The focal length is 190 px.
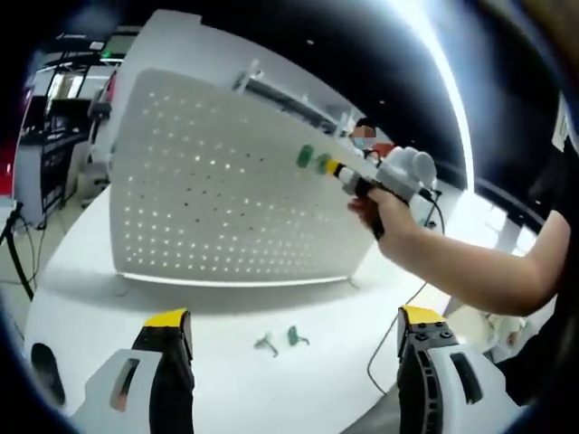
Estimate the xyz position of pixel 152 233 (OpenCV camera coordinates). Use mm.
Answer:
(-241, 22, 266)

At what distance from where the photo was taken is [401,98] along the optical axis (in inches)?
91.02

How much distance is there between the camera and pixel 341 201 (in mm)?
449

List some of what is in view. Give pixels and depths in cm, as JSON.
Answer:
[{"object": "upright pegboard", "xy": [217, 181], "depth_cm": 28.8}]

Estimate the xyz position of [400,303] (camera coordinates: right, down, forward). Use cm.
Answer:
(41.4, 31.6, 60.6)

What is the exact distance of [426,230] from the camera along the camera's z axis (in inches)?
7.69

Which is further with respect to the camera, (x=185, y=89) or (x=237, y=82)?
(x=237, y=82)

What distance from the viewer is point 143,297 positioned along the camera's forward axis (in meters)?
0.254

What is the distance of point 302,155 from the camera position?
33.9 cm

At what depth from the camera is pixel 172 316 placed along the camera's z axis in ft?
0.270

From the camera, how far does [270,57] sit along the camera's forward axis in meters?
2.110

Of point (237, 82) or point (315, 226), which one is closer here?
point (315, 226)

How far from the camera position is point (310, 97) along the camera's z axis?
9.014 feet

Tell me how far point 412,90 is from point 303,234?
3118mm

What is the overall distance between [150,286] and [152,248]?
0.280 feet

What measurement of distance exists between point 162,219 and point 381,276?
0.845 metres

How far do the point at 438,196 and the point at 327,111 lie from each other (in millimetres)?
2355

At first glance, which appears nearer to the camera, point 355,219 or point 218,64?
point 355,219
